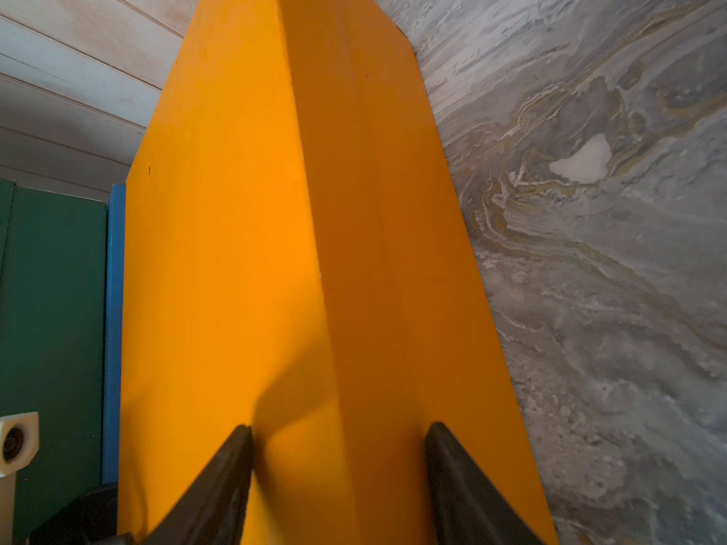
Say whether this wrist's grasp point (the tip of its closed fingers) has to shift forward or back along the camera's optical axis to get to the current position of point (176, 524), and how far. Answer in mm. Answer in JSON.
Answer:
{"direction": "back", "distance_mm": 37}

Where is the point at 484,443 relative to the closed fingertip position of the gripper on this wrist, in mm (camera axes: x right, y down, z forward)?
(51, 10, 23)

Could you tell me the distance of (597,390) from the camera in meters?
0.137

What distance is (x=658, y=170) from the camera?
127 millimetres

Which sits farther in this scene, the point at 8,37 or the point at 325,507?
the point at 8,37

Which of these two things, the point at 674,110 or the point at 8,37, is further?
the point at 8,37

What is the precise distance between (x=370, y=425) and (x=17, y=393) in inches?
13.06

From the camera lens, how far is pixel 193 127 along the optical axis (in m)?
0.158

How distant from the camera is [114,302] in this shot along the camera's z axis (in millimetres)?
300

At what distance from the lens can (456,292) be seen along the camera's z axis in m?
0.141

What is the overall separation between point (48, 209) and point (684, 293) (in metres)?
0.505

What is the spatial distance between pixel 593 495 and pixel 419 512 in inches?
4.04

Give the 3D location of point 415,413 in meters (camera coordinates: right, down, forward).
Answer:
(0.015, 0.040, 0.093)

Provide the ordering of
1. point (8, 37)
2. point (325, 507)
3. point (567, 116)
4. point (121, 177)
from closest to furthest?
point (325, 507), point (567, 116), point (8, 37), point (121, 177)

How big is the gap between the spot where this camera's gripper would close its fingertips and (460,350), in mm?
58

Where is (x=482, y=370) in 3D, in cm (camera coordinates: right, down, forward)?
(5.1, 3.9, 13.6)

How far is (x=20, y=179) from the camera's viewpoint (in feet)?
1.369

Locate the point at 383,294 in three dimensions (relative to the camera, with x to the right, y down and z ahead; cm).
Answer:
(0.6, 0.6, 10.0)

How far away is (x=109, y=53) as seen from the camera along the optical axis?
0.328m

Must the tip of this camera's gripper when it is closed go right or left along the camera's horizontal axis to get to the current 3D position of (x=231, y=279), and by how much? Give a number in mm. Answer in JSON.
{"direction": "left", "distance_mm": 45}

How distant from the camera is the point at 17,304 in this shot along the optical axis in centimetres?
25.8

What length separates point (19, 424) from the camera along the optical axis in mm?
184

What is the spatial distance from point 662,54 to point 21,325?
0.460m

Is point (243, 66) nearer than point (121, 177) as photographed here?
Yes

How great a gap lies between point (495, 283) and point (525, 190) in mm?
46

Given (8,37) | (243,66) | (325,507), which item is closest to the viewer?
(325,507)
